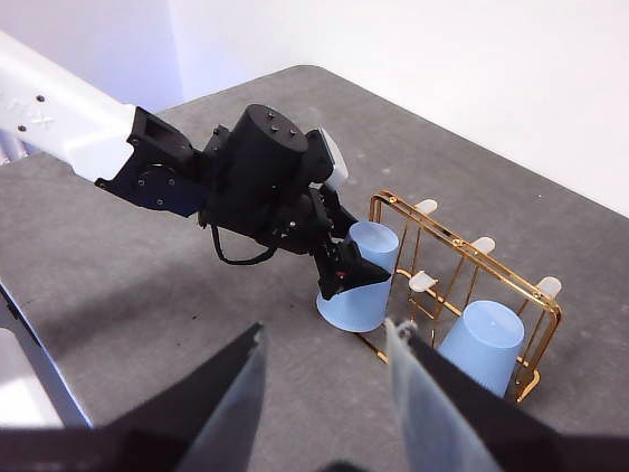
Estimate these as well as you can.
1. Tell me the distance from the camera to the surface at [616, 224].
About 78.0 centimetres
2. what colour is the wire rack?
gold
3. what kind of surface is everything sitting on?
a dark grey tabletop
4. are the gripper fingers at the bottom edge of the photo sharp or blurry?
blurry, out of focus
5. Is the surface at [57, 54] farther from the camera than the rack located at [529, 295], or is it the other way around?
The surface at [57, 54]
6. Guess how far the surface at [248, 248] is from the lens.
About 71.9 centimetres
